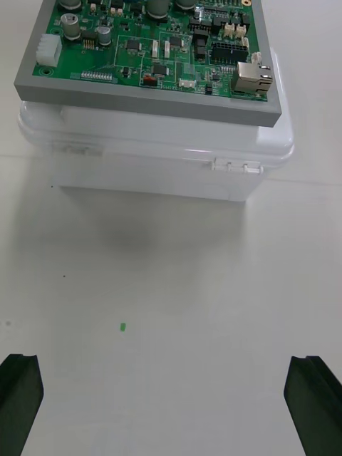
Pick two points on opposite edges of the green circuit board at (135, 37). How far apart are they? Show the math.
Physical size ≈ 17.0 cm
Opposite edges: (47, 28), (258, 51)
Size in pixels = √((258 − 47)² + (51 − 28)²) = 212 px
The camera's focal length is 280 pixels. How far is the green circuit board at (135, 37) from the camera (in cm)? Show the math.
Distance = focal length × physical size / size in pixels = 280 × 17.0 / 212 = 22.5 cm
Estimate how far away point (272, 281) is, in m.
0.321
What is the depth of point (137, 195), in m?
0.346
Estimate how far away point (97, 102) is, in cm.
20.2
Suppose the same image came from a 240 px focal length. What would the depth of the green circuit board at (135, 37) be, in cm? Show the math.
Distance = focal length × physical size / size in pixels = 240 × 17.0 / 212 = 19.2 cm
